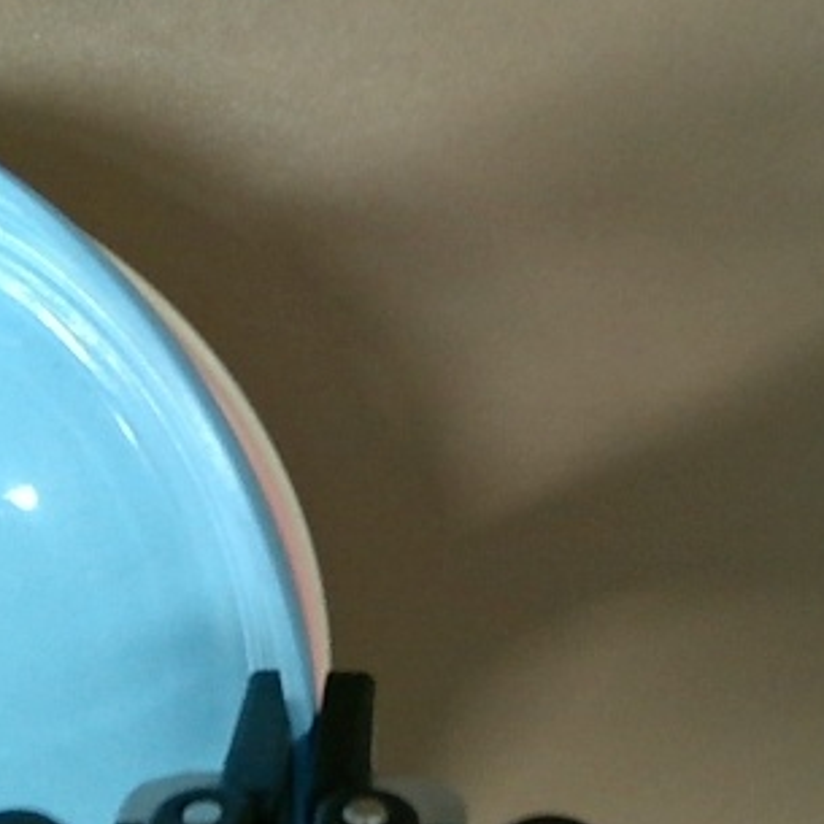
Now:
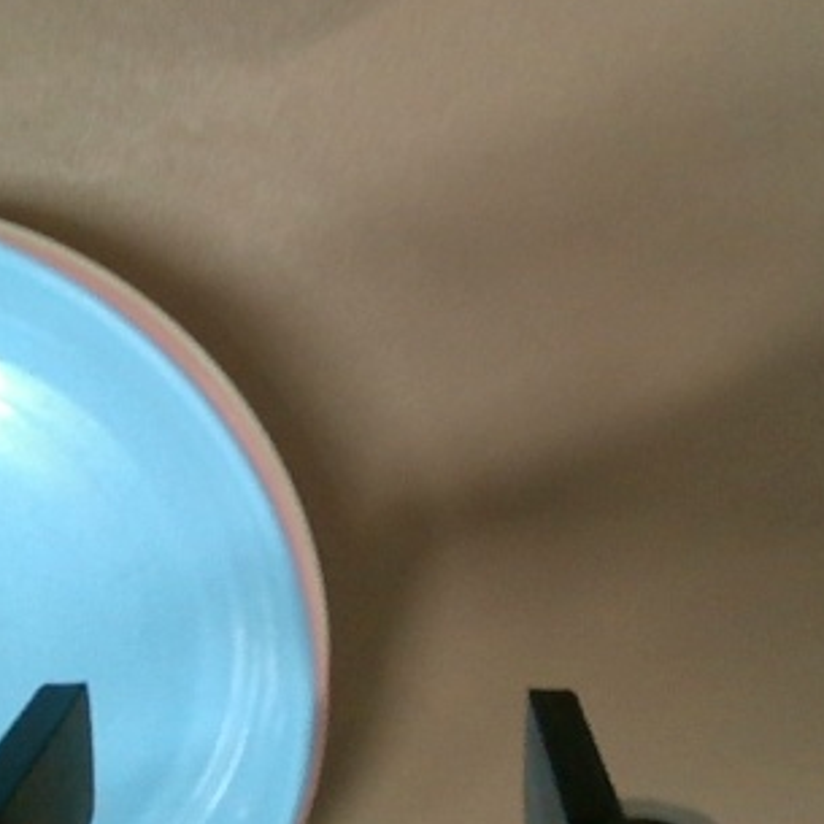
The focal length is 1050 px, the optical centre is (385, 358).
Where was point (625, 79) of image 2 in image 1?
out of view
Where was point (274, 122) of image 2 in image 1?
[256, 24]
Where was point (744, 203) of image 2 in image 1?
[802, 135]
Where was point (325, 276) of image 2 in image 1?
[311, 206]
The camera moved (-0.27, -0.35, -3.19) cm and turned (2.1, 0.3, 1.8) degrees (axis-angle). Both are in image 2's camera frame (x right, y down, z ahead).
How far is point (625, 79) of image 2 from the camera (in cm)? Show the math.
In image 1: out of view, so can't triangulate
Estimated depth ≈ 23.0 cm
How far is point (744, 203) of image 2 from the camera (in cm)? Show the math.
In image 1: (802, 135)
Lens distortion: small
Corrected for the turn = (802, 135) rotated by (-2.1, -0.3, -1.8) degrees = (786, 163)
Shift in x = 786 - 744 = 42 px
Pixels from centre = 786 - 385 = 401 px
Depth = (focal length * move right - pixels from centre * move ahead) / shift = (1050 * (-0.27) - 401 * (-3.19)) / 42 = (-283.5 - (-1279.19)) / 42 = 995.69 / 42 = 23.7 cm
